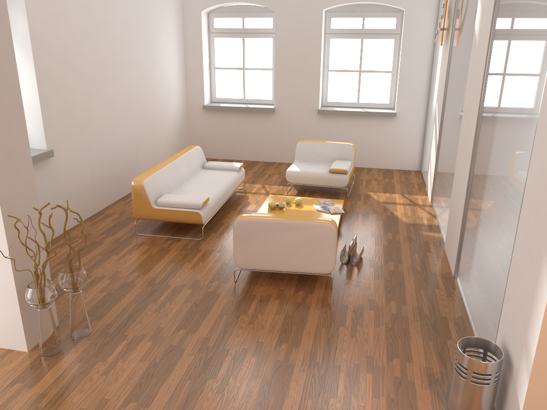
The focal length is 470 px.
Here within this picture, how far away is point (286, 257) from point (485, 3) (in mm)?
2776

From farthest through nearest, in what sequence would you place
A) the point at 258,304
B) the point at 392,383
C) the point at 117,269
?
the point at 117,269 > the point at 258,304 > the point at 392,383

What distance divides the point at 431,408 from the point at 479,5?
347 centimetres

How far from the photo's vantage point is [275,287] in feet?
14.1

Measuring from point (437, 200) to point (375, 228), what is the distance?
1.01 metres

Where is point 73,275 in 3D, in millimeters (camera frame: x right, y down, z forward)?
(-1419, 498, 3361)

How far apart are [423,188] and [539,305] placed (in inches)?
202

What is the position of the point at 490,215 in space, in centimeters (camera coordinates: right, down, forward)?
(157, 8, 343)

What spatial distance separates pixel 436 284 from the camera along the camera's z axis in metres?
4.39

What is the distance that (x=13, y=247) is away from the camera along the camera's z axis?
3.16 m

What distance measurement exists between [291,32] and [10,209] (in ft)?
19.8

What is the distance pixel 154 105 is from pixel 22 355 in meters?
4.91

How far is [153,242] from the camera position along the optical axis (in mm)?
5235

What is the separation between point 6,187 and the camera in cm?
306

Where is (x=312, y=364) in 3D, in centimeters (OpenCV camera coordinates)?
(27, 111, 328)

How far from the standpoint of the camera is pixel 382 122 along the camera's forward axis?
26.7 feet

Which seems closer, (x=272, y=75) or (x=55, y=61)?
(x=55, y=61)

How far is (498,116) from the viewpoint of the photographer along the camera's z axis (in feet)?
11.3

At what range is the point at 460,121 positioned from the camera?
4.92m

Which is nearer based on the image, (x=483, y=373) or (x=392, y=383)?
(x=483, y=373)

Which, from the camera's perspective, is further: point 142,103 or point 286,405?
point 142,103

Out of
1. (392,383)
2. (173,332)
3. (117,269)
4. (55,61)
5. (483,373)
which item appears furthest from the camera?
(55,61)

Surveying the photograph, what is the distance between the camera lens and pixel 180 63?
837 cm
